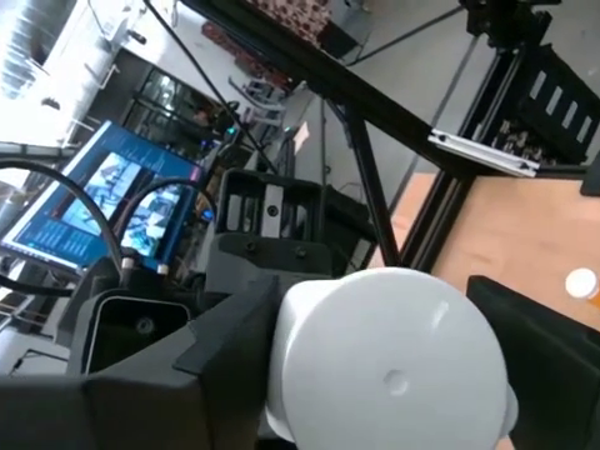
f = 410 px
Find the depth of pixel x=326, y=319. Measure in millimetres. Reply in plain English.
Pixel x=326, y=319 is at a depth of 75 millimetres.
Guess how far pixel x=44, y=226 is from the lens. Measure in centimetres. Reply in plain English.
In this image, the depth of pixel x=44, y=226 is roughly 123.0 centimetres.
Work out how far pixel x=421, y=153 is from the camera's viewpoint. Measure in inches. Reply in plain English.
The range from the camera to pixel x=421, y=153 is 23.0 inches.
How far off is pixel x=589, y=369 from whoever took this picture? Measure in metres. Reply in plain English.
The camera sees pixel x=589, y=369 at a depth of 0.061 metres.
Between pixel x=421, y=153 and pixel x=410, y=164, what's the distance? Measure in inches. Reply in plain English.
In the real scene, pixel x=421, y=153 and pixel x=410, y=164 are separated by 76.3 inches, point to point.
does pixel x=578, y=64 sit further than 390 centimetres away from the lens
No
